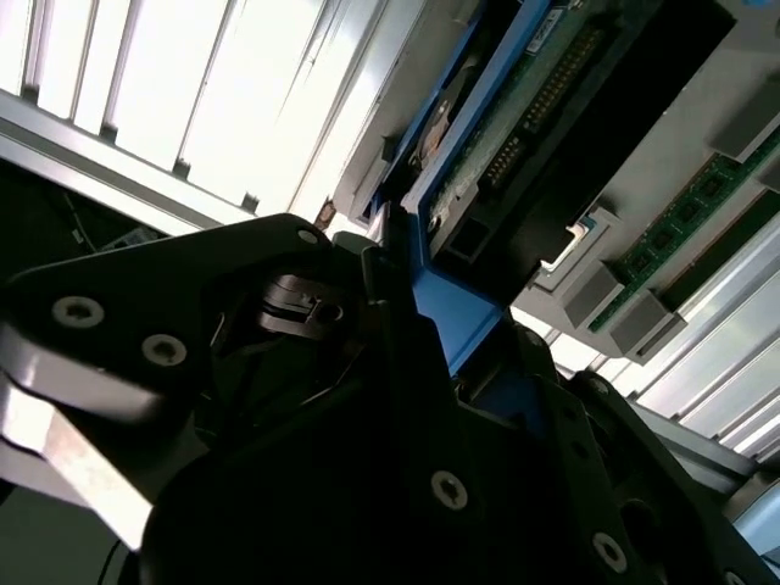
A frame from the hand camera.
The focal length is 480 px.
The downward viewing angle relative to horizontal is 60°.
